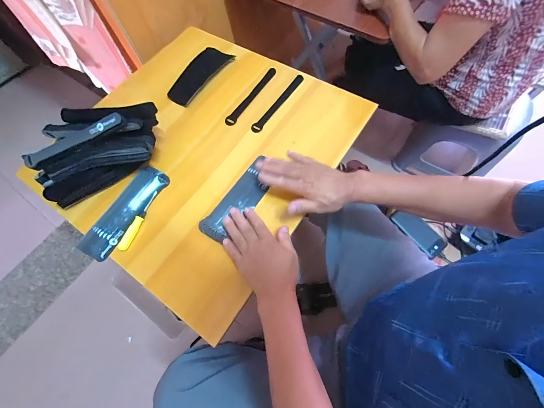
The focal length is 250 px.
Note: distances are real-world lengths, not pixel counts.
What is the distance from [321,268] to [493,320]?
0.68 metres

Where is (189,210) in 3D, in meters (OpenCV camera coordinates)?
(-0.164, 0.014, 0.494)

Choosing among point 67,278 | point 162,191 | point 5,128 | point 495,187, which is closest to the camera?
point 495,187

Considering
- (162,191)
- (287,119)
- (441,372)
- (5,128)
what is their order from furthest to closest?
1. (5,128)
2. (287,119)
3. (162,191)
4. (441,372)

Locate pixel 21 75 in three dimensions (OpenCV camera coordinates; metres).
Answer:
(-1.407, -0.719, 1.400)

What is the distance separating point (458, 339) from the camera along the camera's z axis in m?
0.25

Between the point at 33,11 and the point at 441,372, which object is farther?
the point at 33,11

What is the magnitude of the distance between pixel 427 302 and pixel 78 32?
993mm

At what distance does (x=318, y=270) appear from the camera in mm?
893

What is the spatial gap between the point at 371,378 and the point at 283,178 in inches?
12.67

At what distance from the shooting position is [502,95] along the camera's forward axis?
61.9 centimetres

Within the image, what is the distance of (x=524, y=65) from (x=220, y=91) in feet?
2.30

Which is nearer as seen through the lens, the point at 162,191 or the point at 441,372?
the point at 441,372

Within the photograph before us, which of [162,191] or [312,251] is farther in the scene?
[312,251]

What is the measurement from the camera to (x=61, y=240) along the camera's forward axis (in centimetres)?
101.5

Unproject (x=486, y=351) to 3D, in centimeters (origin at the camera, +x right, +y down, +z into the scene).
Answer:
(18.6, 12.8, 21.6)

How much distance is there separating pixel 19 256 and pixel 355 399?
5.094 ft

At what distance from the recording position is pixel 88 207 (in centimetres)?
50.9

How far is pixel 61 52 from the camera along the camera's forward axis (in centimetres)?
71.6

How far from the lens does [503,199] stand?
0.35 m

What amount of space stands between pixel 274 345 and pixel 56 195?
50.5 centimetres

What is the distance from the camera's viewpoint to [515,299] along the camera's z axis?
8.94 inches

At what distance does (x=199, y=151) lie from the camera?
55.6 centimetres
